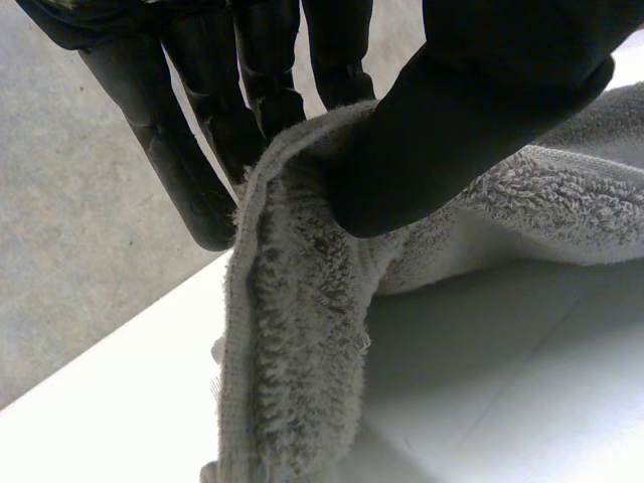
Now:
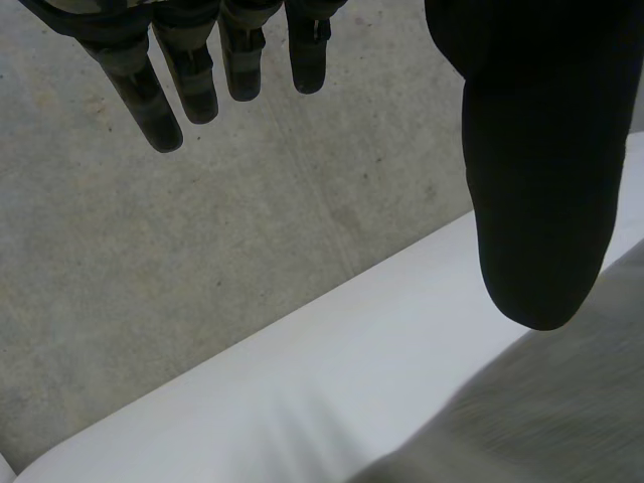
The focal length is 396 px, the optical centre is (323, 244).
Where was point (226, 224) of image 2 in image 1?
[129, 181]
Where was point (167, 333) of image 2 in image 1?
[82, 299]
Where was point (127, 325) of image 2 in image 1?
[35, 297]
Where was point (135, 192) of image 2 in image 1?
[15, 155]
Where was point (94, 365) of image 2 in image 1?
[4, 342]
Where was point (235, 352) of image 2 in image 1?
[158, 308]
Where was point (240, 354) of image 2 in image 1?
[163, 309]
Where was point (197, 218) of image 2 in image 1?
[95, 178]
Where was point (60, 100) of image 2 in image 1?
out of view
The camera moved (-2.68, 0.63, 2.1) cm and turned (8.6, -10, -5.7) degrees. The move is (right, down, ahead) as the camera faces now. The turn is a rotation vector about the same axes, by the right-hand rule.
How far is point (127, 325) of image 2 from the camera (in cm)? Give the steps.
Match in image 1: (35, 297)
Lens distortion: small
Corrected for the turn = (35, 297) rotated by (-8.6, 10, 5.7) degrees = (118, 327)
Disparity in x = 118 - 127 = -9 px, too small to triangulate
Depth ≈ 58.9 cm
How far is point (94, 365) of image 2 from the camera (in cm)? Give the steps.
Match in image 1: (4, 342)
Lens distortion: small
Corrected for the turn = (4, 342) rotated by (-8.6, 10, 5.7) degrees = (85, 365)
Disparity in x = 85 - 94 = -9 px, too small to triangulate
Depth ≈ 57.8 cm
